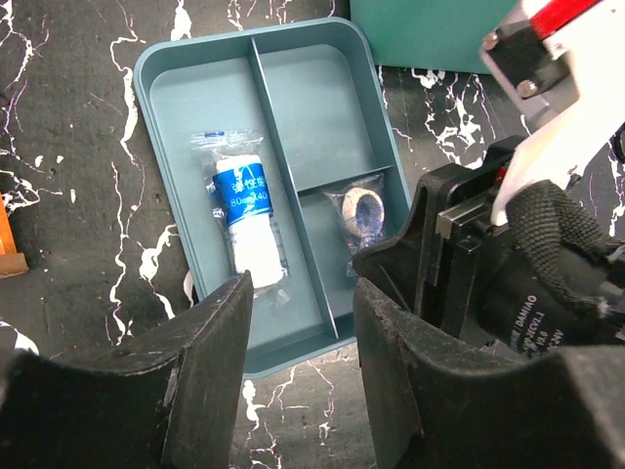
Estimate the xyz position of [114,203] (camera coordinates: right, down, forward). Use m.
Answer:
(-0.123, -0.022, 0.246)

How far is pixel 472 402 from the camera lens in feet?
0.154

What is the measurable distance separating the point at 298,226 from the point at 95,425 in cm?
22.5

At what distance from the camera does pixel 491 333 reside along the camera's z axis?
0.531 ft

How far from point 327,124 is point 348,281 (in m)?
0.117

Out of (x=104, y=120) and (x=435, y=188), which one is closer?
(x=435, y=188)

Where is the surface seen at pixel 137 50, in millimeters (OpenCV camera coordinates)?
(-112, -124, 251)

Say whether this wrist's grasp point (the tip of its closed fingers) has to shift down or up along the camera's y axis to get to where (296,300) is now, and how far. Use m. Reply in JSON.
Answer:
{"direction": "down", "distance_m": 0.026}

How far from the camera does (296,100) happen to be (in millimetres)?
276

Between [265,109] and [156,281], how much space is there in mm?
137

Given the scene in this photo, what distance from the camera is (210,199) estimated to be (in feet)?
0.852

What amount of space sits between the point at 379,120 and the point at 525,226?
6.42 inches

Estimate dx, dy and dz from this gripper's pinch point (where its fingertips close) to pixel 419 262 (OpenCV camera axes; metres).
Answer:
(0.057, -0.007, 0.037)

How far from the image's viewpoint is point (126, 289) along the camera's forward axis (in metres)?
0.247

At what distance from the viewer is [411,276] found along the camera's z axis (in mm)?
198

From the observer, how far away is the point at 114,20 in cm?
24.8

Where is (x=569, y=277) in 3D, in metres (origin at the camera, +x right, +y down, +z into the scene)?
(0.092, 0.014, 0.132)

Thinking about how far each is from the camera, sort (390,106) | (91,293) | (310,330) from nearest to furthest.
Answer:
(91,293)
(310,330)
(390,106)

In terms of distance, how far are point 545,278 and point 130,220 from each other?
0.231 m

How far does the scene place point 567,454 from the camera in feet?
0.108

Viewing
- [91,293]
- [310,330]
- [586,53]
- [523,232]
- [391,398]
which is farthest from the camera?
[310,330]

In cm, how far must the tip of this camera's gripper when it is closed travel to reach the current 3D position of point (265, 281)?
9.6

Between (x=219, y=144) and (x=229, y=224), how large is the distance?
0.051 meters

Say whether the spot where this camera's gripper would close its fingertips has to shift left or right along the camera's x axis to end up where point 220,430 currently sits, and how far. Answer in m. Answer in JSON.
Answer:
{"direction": "left", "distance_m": 0.020}

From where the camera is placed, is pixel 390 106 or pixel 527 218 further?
pixel 390 106

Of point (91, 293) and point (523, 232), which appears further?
point (91, 293)

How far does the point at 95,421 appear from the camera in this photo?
4.8 cm
